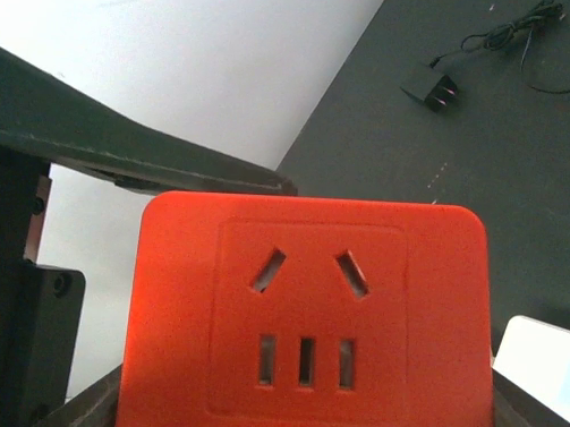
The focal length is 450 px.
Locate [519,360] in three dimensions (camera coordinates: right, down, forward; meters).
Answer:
(0.156, 0.098, 0.289)

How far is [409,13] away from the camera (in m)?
0.575

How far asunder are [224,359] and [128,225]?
0.642m

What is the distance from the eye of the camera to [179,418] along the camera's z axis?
0.067m

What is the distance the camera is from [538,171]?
36.4 centimetres

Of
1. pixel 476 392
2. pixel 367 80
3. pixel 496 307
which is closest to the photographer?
pixel 476 392

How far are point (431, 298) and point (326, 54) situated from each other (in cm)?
68.1

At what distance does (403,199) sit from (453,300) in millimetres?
402

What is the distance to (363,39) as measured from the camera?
24.85 inches

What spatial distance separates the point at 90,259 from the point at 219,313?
66.2 cm

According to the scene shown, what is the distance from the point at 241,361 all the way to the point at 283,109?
660 mm

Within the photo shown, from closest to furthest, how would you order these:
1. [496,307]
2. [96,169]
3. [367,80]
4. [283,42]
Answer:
1. [96,169]
2. [496,307]
3. [367,80]
4. [283,42]

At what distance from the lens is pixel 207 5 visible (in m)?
0.594

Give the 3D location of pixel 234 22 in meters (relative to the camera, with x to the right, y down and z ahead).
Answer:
(-0.071, -0.265, 0.618)

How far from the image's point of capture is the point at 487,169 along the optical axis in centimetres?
40.0

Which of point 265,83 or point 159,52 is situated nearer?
point 159,52

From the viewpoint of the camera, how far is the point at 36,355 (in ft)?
0.400

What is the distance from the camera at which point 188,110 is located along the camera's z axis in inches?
25.18

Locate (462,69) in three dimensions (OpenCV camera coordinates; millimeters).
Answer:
(189, -152, 470)

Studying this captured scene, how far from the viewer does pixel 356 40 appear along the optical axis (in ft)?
2.325

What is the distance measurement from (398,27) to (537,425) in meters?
0.597

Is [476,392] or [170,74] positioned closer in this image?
[476,392]
